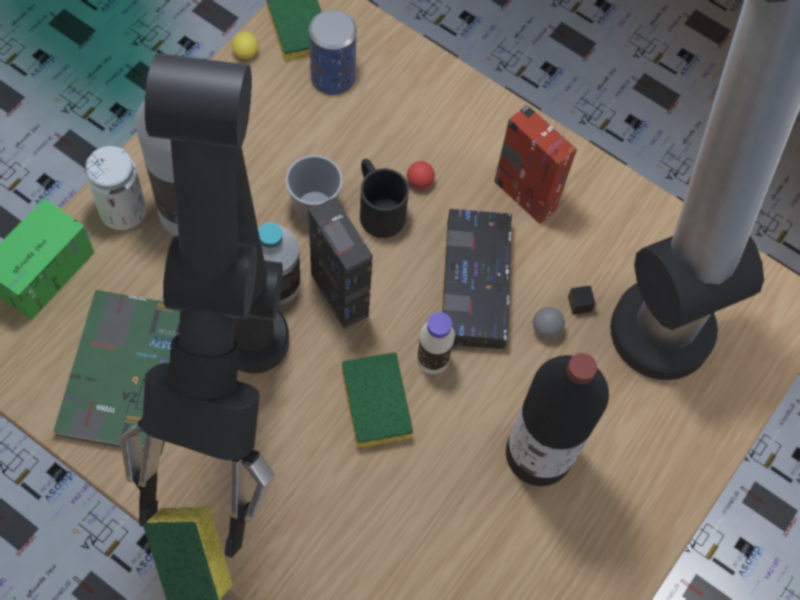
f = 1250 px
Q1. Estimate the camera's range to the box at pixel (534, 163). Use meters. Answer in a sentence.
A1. The camera is separated from the box at pixel (534, 163) by 1.65 m.

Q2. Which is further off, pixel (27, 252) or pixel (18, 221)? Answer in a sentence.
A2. When pixel (27, 252) and pixel (18, 221) are compared by camera distance, the farther is pixel (18, 221).

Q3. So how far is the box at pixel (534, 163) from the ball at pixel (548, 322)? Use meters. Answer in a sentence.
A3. From the box at pixel (534, 163) to the ball at pixel (548, 322) it is 0.21 m.

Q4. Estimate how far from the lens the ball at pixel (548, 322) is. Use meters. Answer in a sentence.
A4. The distance from the camera to the ball at pixel (548, 322) is 1.65 m.

